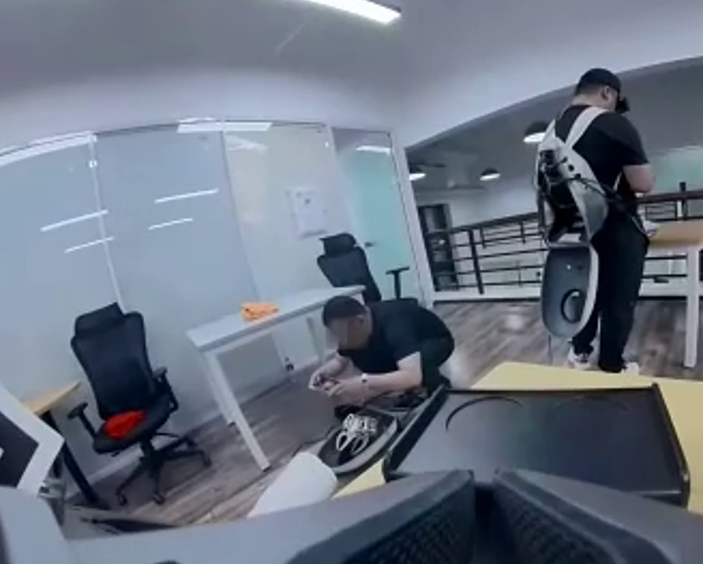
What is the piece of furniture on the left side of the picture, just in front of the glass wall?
A black office chair

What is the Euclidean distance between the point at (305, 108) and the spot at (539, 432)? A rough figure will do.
Around 3.6 m

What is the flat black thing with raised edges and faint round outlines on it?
It looks like a black tray.

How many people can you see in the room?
Two people

